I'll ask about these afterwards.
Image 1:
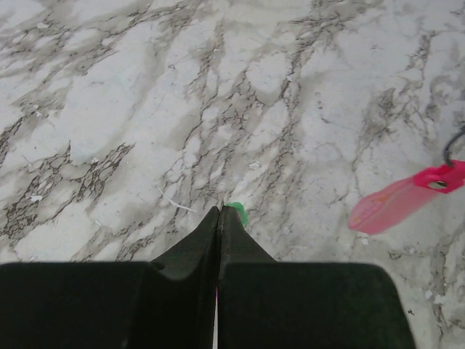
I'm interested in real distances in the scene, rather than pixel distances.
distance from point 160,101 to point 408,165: 27 centimeters
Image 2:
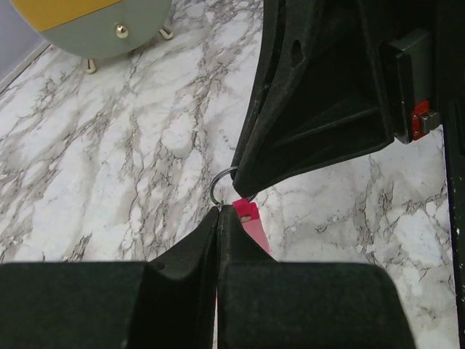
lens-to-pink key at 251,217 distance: 18 centimeters
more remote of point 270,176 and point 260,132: point 270,176
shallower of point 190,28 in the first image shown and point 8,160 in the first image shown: point 8,160 in the first image shown
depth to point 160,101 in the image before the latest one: 29 centimeters
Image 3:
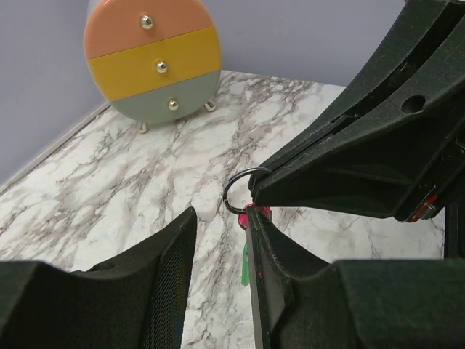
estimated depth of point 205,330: 33 centimeters
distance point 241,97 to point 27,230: 48 centimeters
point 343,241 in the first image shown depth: 26 centimeters
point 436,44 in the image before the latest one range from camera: 9 centimeters
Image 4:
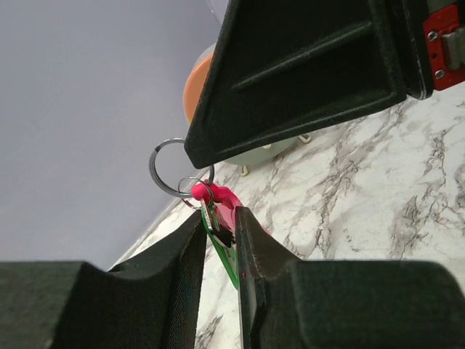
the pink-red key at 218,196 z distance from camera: 15 centimeters
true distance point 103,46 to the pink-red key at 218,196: 61 centimeters
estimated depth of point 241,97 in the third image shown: 65 centimeters
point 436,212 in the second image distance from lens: 29 centimeters
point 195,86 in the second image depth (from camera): 45 centimeters
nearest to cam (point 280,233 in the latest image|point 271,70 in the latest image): point 271,70 in the latest image
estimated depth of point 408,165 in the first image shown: 30 centimeters
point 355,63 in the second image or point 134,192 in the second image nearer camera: point 355,63 in the second image
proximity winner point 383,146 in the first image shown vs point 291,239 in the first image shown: point 291,239 in the first image shown
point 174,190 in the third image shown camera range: 48 centimeters
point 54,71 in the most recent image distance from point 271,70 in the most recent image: 61 centimeters
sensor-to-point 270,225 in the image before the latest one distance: 12 centimeters
